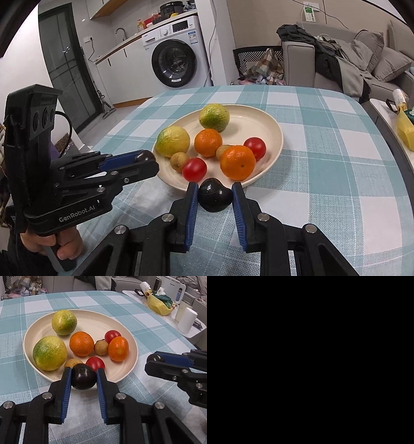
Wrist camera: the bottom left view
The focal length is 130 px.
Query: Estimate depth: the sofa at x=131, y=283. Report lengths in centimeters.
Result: 122
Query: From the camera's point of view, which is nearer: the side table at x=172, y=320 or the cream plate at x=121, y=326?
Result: cream plate
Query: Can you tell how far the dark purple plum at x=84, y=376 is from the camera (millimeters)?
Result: 112
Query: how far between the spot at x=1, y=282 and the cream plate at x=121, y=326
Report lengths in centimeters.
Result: 143
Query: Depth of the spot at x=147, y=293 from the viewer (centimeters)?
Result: 73
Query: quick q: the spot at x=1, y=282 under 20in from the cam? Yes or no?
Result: No.
